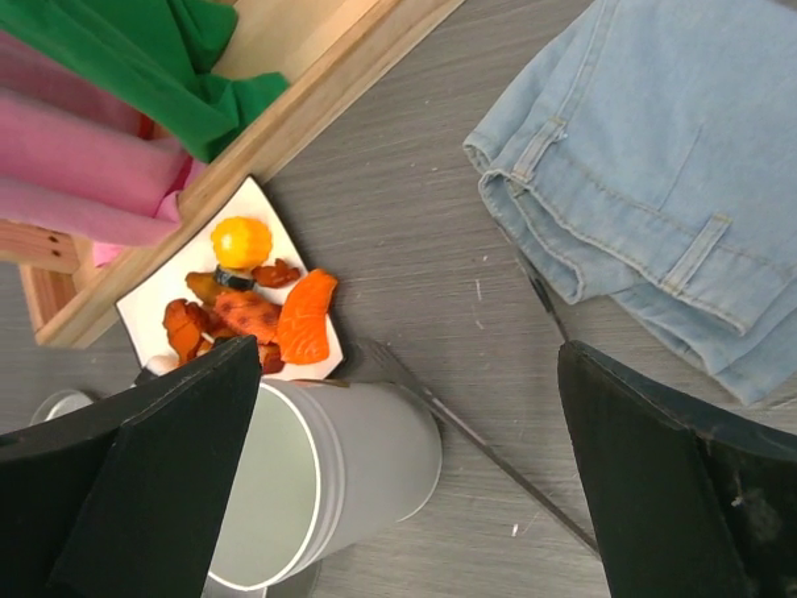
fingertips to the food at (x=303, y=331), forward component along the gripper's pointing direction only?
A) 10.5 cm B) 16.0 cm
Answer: B
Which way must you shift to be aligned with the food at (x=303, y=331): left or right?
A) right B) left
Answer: B
